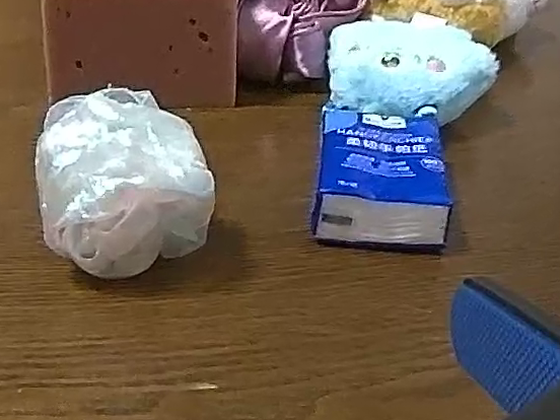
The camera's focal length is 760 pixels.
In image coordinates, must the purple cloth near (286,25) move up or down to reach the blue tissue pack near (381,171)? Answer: Down.
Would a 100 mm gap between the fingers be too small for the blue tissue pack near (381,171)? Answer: Nope.
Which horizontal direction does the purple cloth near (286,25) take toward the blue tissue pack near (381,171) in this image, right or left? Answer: Right.
